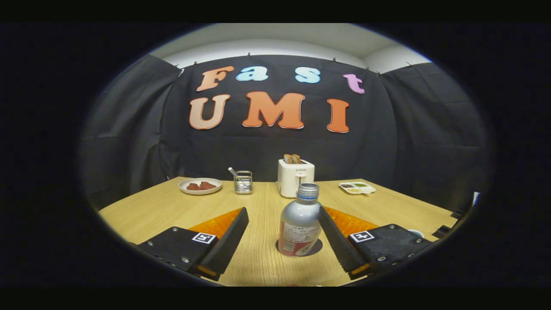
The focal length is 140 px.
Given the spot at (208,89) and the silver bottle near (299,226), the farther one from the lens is the spot at (208,89).
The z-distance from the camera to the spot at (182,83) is 651 mm.
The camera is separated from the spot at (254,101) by 692 mm.
